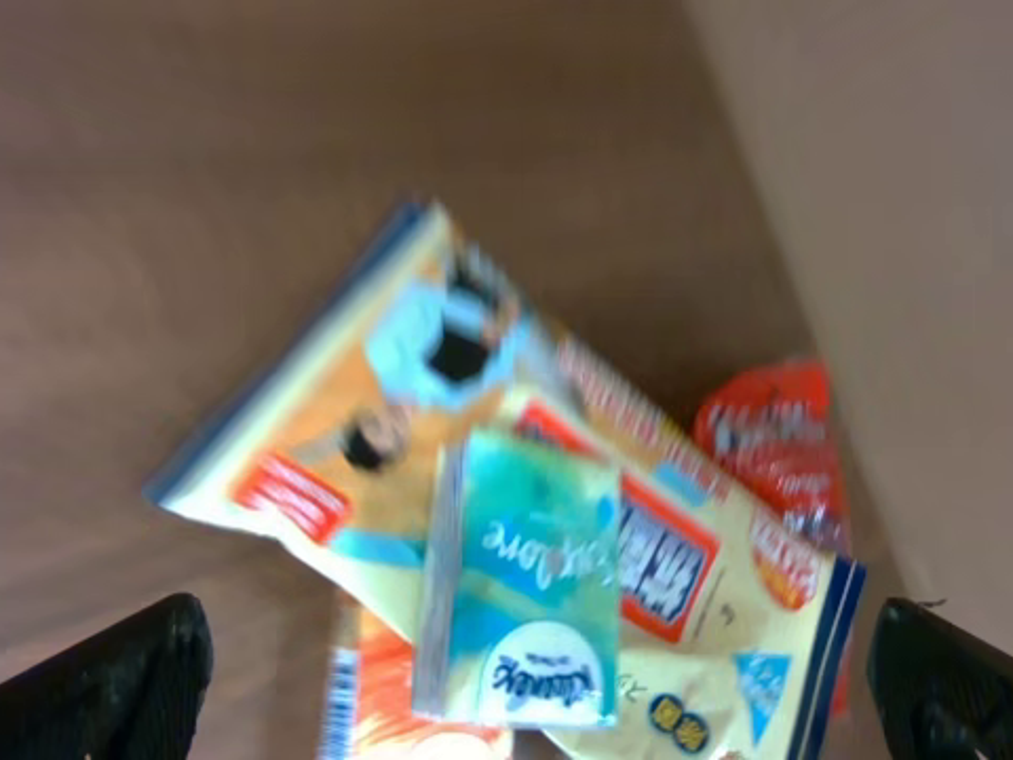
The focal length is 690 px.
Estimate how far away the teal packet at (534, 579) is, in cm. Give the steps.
Actual span ≈ 5.4 cm
Endpoints: (427, 574), (619, 583)
Apparent span = √((619 − 427)² + (583 − 574)²) = 192 px
Depth = focal length × actual span / apparent span = 690 × 5.4 / 192 = 19.4 cm
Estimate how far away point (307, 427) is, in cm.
20.2
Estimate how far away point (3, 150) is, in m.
0.194
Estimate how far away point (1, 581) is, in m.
0.174
